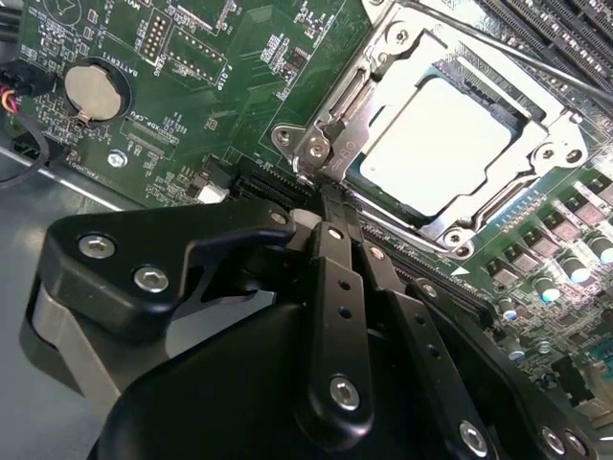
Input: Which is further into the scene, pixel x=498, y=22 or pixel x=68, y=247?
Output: Pixel x=498, y=22.
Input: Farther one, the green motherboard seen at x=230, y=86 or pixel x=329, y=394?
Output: The green motherboard seen at x=230, y=86.
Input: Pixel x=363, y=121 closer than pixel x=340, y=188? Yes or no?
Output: Yes.
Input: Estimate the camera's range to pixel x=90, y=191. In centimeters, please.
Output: 15.9 cm.
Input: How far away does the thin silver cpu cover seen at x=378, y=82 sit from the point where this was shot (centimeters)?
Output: 12.6 cm.
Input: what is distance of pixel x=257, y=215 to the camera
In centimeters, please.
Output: 10.6 cm.
